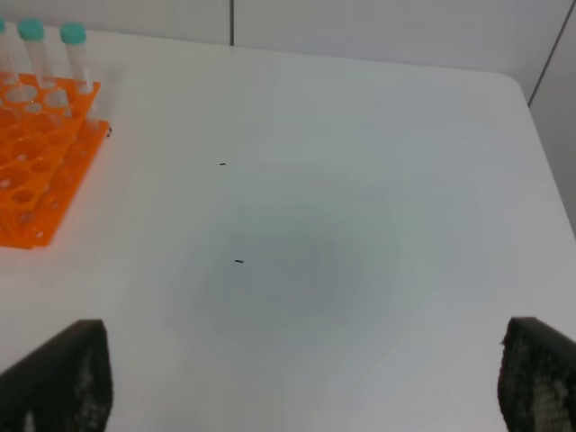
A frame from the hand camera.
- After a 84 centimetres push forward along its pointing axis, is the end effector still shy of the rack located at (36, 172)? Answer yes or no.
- no
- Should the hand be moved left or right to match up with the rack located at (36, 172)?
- My answer: left.
